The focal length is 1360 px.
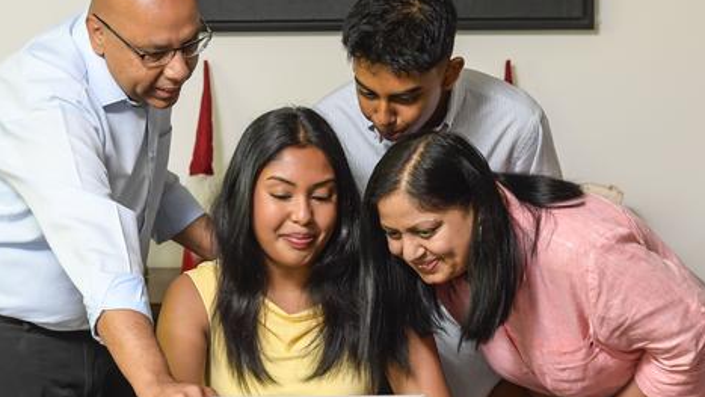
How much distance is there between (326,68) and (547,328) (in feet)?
4.14

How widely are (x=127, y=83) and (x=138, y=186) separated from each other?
24 cm

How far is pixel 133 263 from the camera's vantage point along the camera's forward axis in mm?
1865

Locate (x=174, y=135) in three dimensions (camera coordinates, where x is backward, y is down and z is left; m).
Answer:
(-3.21, -0.15, 0.42)

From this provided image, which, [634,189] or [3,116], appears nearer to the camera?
[3,116]

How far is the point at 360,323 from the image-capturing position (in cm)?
209

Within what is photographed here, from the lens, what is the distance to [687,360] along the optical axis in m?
2.00

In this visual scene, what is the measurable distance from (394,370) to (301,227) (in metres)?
0.27

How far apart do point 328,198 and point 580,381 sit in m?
0.48

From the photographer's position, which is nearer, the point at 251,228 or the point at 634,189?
the point at 251,228

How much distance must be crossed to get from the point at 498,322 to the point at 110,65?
2.27 ft

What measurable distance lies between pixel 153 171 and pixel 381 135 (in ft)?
1.26

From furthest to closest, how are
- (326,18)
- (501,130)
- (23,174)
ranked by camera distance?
1. (326,18)
2. (501,130)
3. (23,174)

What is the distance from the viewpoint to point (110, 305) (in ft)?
5.95

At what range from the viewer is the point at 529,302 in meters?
2.03

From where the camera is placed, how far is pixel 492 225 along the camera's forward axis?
1.94 m

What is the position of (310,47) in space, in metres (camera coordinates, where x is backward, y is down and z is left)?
(-3.15, -0.35, 0.10)

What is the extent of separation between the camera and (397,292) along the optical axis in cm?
207

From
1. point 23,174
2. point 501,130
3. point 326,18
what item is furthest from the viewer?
point 326,18

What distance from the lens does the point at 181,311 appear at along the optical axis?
211cm

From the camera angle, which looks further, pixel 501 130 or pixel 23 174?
pixel 501 130

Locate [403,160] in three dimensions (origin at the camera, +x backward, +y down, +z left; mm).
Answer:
(-1936, -54, -73)

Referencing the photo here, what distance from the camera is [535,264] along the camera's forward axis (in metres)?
2.00
